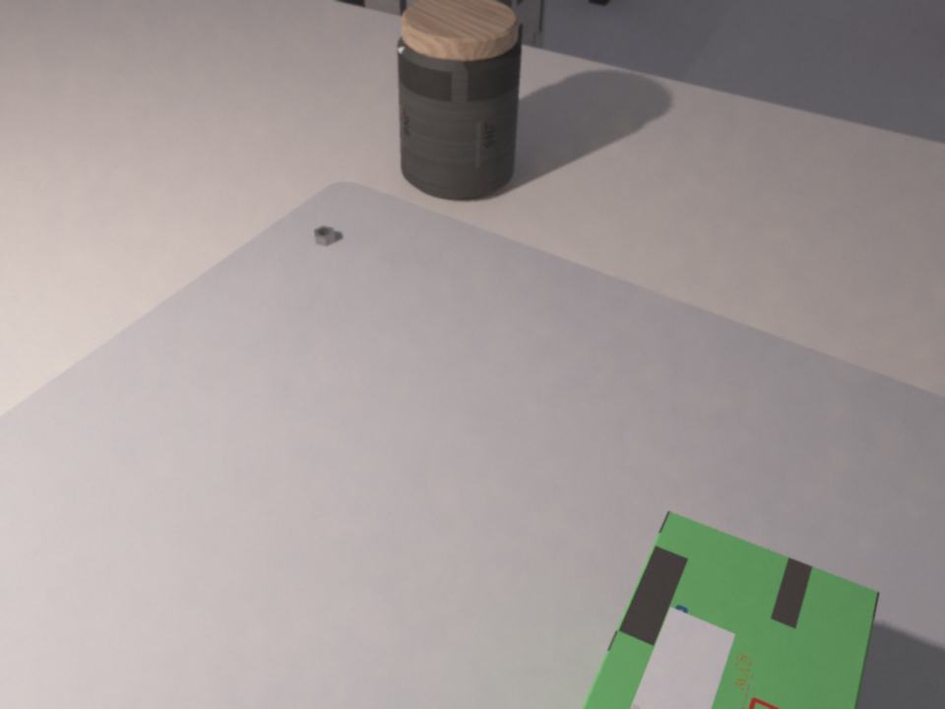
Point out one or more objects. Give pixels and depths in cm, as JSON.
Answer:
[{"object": "jar", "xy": [458, 96], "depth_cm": 59.6}]

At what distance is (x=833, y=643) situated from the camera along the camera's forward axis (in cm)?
29.7

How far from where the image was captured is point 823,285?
1.939 feet

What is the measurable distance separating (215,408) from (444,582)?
166 millimetres

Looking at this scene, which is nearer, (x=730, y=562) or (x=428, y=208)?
(x=730, y=562)

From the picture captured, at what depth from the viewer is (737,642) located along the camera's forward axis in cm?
29.7

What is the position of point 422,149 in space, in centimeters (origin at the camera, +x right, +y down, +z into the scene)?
(-3.4, -14.1, 63.0)

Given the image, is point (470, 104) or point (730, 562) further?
point (470, 104)

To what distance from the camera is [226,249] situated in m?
0.60

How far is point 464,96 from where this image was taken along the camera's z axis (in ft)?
1.95

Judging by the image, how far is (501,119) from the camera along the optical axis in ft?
2.03

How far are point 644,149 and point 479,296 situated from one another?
231 millimetres

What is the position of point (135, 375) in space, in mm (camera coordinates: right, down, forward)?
(-188, 12, 511)

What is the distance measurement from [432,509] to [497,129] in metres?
0.29

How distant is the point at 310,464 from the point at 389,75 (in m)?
0.45

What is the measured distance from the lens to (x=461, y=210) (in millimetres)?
646

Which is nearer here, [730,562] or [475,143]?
[730,562]

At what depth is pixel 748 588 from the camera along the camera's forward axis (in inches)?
12.29
